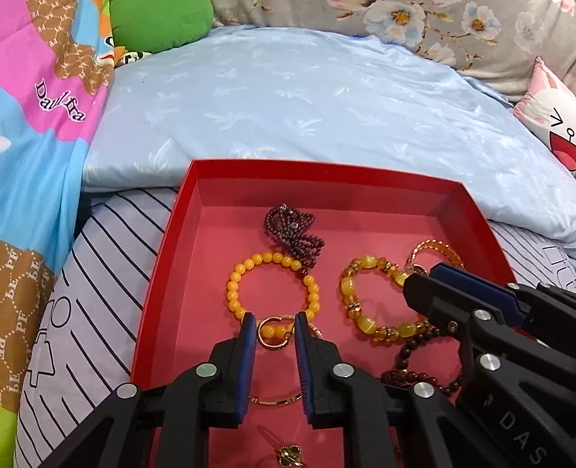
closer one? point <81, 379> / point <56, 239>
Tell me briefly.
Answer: Comparing point <81, 379> and point <56, 239>, the smaller distance from the camera belongs to point <81, 379>.
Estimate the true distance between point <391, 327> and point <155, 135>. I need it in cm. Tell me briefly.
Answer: Point <391, 327> and point <155, 135> are 26.3 centimetres apart.
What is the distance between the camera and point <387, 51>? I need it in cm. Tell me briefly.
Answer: Along the camera's viewing axis, point <387, 51> is 65.9 centimetres out.
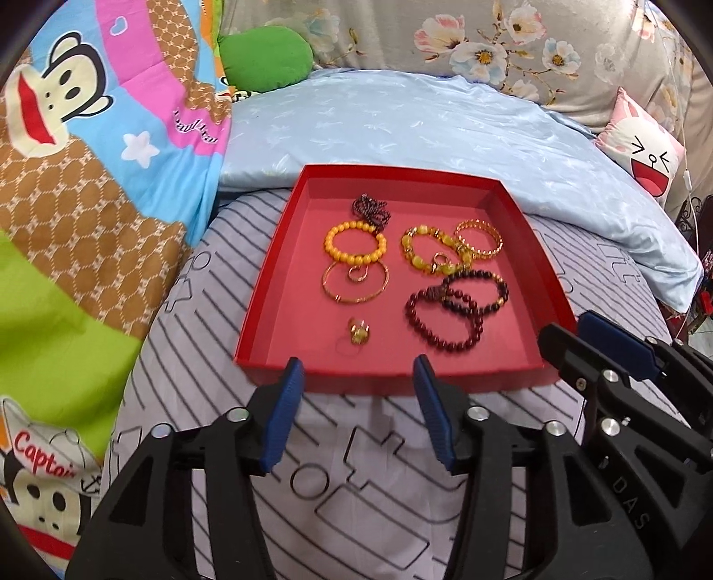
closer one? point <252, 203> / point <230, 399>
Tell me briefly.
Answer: Comparing point <252, 203> and point <230, 399>, the smaller distance from the camera belongs to point <230, 399>.
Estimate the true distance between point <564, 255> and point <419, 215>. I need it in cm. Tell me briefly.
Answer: Point <564, 255> and point <419, 215> are 20.2 centimetres apart.
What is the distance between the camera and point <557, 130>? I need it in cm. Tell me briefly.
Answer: Along the camera's viewing axis, point <557, 130> is 59.9 centimetres out.
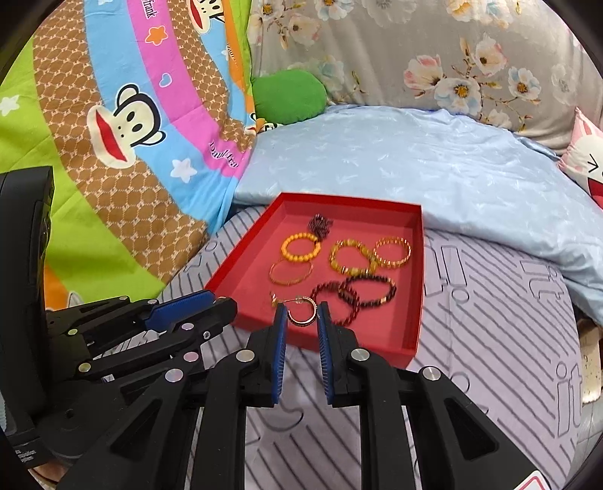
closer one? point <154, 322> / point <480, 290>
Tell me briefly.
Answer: Comparing point <154, 322> and point <480, 290>, the smaller distance from the camera belongs to point <154, 322>.
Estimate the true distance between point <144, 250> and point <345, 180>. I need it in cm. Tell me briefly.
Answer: Point <144, 250> and point <345, 180> are 41.1 centimetres apart.
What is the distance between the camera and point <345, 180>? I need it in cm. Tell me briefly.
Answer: Along the camera's viewing axis, point <345, 180> is 42.9 centimetres out.
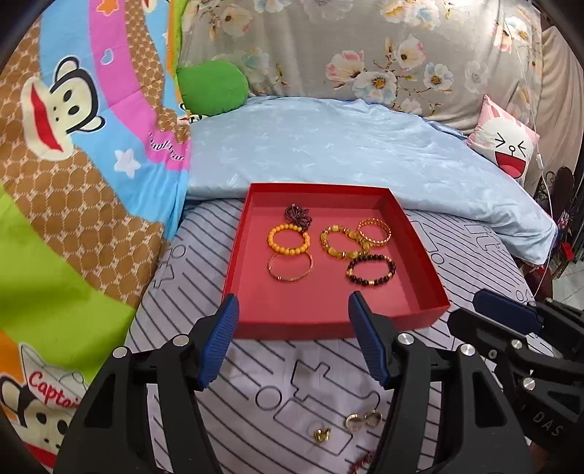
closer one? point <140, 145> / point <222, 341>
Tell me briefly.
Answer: Comparing point <140, 145> and point <222, 341>, the smaller distance from the camera belongs to point <222, 341>.
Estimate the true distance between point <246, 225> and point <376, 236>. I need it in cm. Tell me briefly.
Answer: Point <246, 225> and point <376, 236> are 20.3 centimetres apart.
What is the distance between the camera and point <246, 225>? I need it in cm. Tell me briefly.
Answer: Along the camera's viewing axis, point <246, 225> is 32.1 centimetres out.
